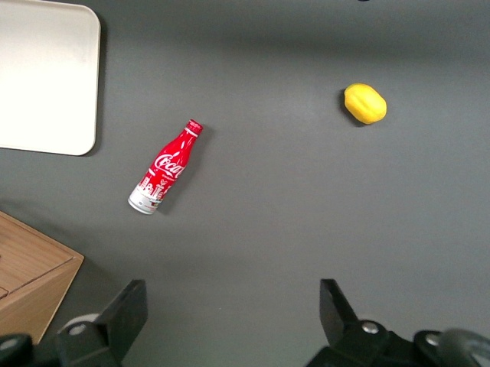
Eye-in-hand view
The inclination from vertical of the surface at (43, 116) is 90 degrees.
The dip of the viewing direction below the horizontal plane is 84 degrees.
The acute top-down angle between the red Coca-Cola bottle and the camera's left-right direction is 53 degrees.
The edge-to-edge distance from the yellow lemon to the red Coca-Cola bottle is 25.4 centimetres.
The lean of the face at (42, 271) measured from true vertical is 1 degree.
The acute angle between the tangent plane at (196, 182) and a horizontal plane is 0 degrees.
